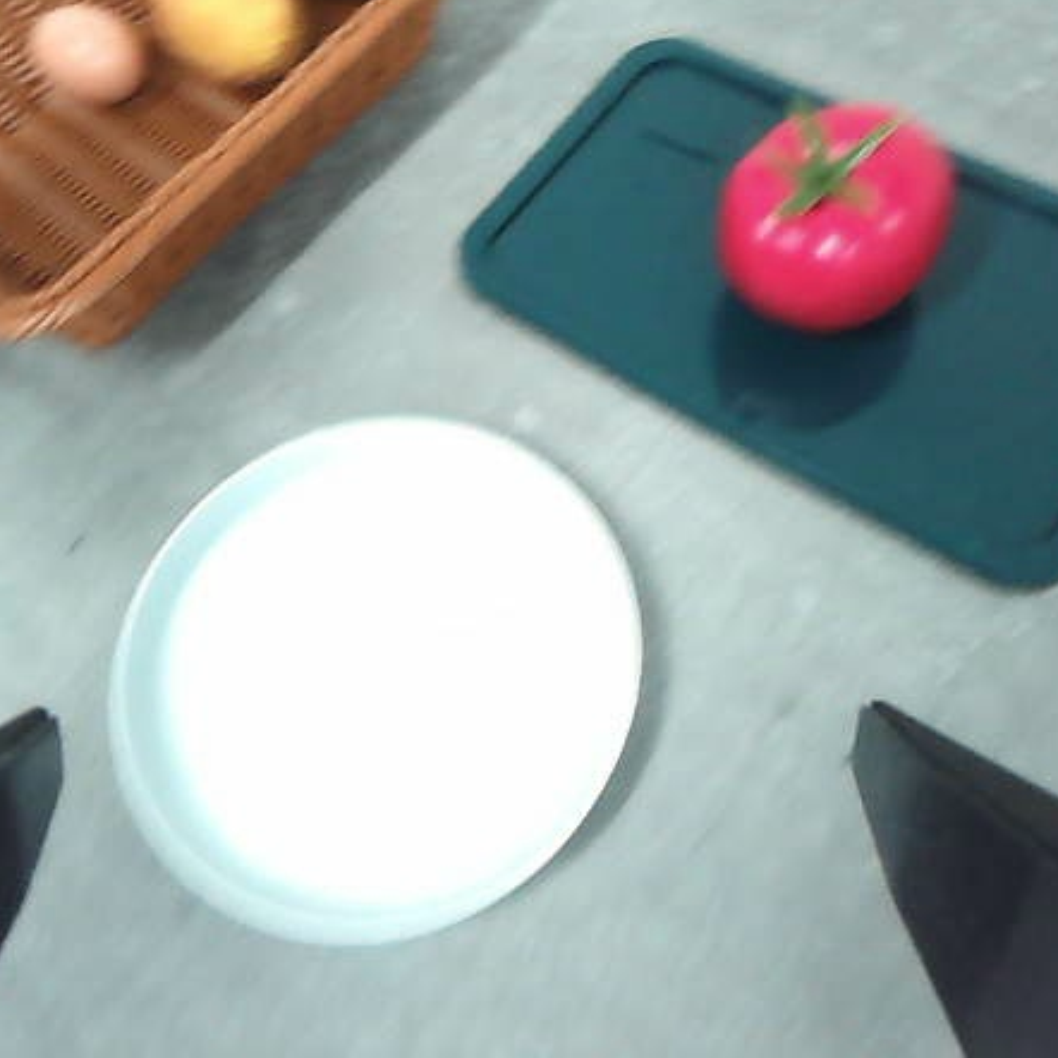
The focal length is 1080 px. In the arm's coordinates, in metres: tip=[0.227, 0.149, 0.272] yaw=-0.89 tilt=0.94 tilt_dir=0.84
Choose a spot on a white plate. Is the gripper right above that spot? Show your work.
White plate: pixel (377, 664)
Spot straight below the gripper: (620, 998)
Gap right in the picture ≈ -0.078 m
Gap up in the picture ≈ 0.108 m
Picture right, in the arm's axes = (cos(yaw), sin(yaw)) = (cos(-0.89), sin(-0.89)) = (0.629, -0.777)
Picture up, in the arm's axes = (-sin(yaw), cos(yaw)) = (0.777, 0.629)
Move = gap right × picture right + gap up × picture up = -0.078 × (0.629, -0.777) + 0.108 × (0.777, 0.629) = (0.035, 0.129) m
Goal = tip + move = (0.227, 0.149) + (0.035, 0.129) = (0.262, 0.278) m
Distance to move = √(0.035² + 0.129²) = 0.134 m
Lined up (within 0.02 m)? 0.134 ≥ 0.02, so no
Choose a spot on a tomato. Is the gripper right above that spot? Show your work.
Tomato: pixel (838, 202)
Spot straight below the gripper: (620, 998)
Gap right in the picture ≈ 0.097 m
Gap up in the picture ≈ 0.236 m
Picture right, in the arm's axes = (cos(yaw), sin(yaw)) = (cos(-0.89), sin(-0.89)) = (0.629, -0.777)
Picture up, in the arm's axes = (-sin(yaw), cos(yaw)) = (0.777, 0.629)
Move = gap right × picture right + gap up × picture up = 0.097 × (0.629, -0.777) + 0.236 × (0.777, 0.629) = (0.244, 0.073) m
Goal = tip + move = (0.227, 0.149) + (0.244, 0.073) = (0.471, 0.222) m
Distance to move = √(0.244² + 0.073²) = 0.255 m
Lined up (within 0.02 m)? 0.255 ≥ 0.02, so no
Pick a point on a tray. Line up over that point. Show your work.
Tray: pixel (994, 417)
Spot straight below the gripper: (620, 998)
Gap right in the picture ≈ 0.150 m
Gap up in the picture ≈ 0.188 m
Picture right, in the arm's axes = (cos(yaw), sin(yaw)) = (cos(-0.89), sin(-0.89)) = (0.629, -0.777)
Picture up, in the arm's axes = (-sin(yaw), cos(yaw)) = (0.777, 0.629)
Move = gap right × picture right + gap up × picture up = 0.150 × (0.629, -0.777) + 0.188 × (0.777, 0.629) = (0.240, 0.002) m
Goal = tip + move = (0.227, 0.149) + (0.240, 0.002) = (0.467, 0.151) m
Distance to move = √(0.240² + 0.002²) = 0.240 m
Lined up to begin with (within 0.02 m)? 0.240 ≥ 0.02, so no
